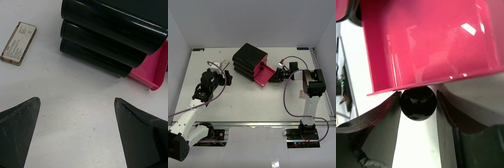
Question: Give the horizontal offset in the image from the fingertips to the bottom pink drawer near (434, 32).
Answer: right by 1.4 centimetres

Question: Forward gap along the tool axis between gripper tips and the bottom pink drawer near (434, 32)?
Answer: 3.7 centimetres

